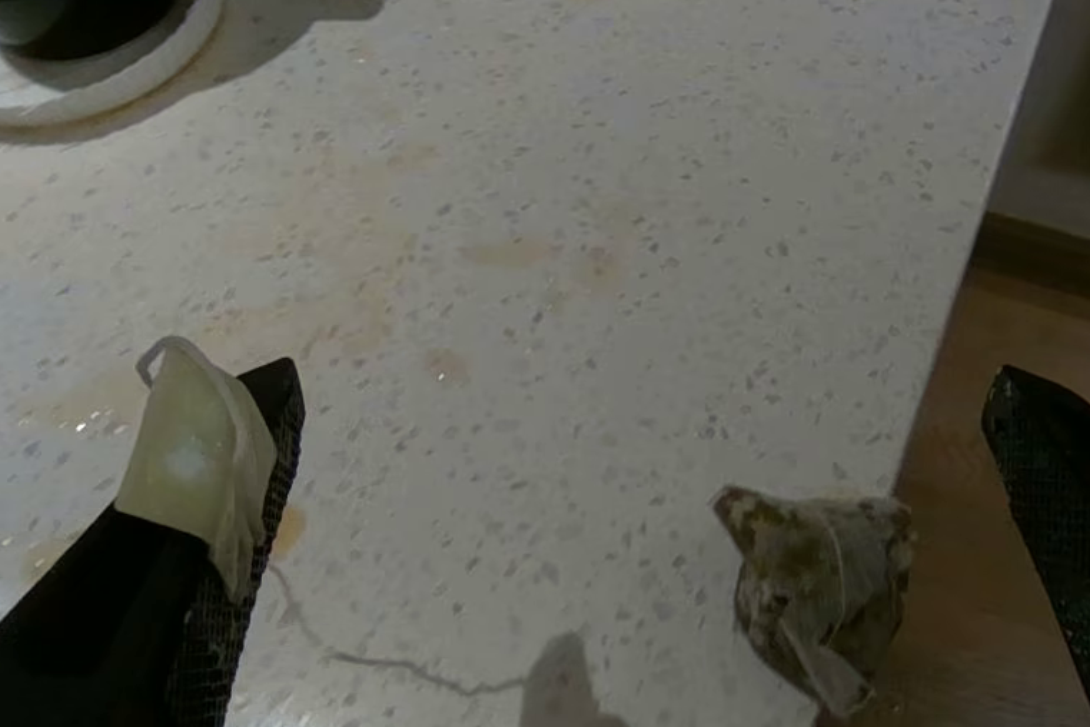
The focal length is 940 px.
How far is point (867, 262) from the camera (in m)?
0.23
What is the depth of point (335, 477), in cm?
20.6
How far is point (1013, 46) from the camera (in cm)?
26.0
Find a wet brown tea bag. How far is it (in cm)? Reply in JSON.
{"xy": [817, 598], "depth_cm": 16.0}
